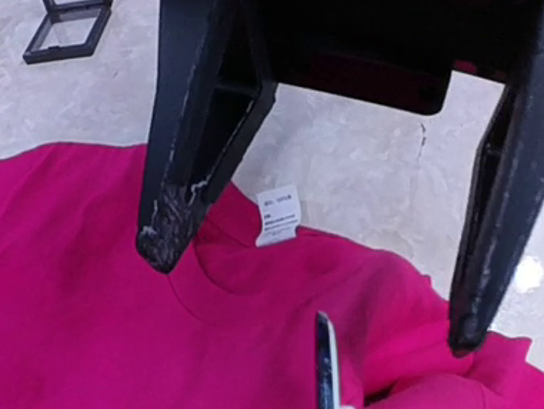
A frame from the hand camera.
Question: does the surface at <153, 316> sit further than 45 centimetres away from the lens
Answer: no

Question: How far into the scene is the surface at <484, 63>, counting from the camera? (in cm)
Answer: ~11 centimetres

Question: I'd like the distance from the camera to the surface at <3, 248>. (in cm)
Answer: ~29 centimetres

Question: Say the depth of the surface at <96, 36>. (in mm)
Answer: ~415 millimetres

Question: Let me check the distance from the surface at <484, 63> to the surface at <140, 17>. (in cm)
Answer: ~39 centimetres

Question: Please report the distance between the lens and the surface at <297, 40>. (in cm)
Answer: ~13 centimetres

